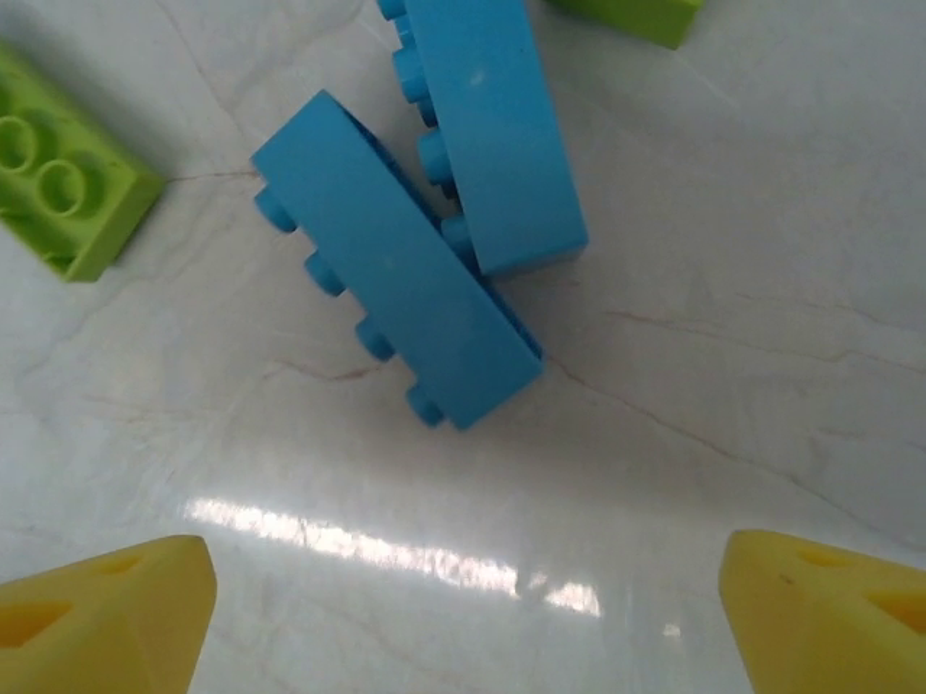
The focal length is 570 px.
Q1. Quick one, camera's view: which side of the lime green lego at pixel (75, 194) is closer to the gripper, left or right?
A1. right

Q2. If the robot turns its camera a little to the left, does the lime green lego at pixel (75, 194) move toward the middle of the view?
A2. yes

